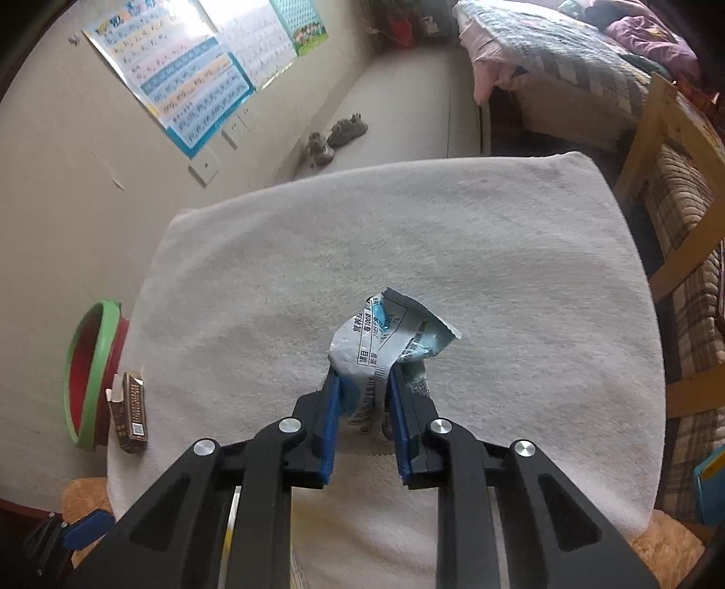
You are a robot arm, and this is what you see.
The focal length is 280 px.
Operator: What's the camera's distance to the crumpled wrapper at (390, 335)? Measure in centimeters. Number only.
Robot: 12.3
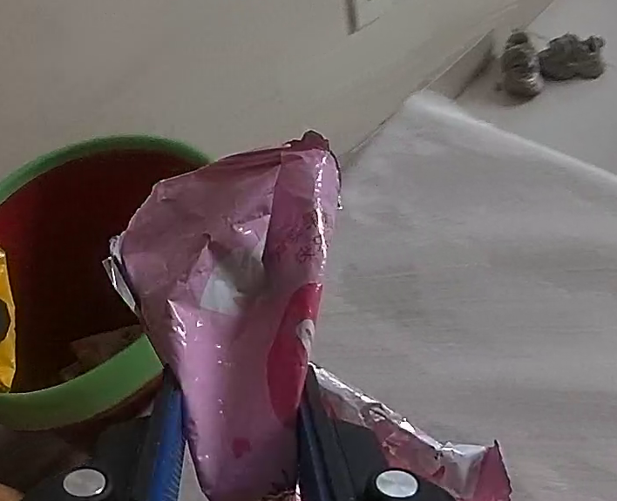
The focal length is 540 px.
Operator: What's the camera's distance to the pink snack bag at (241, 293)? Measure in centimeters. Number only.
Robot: 11.6
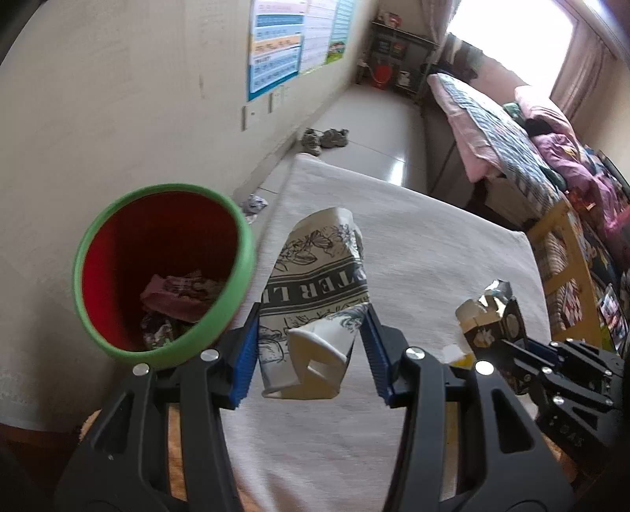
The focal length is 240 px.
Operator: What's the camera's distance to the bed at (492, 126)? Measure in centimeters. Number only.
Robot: 70.3
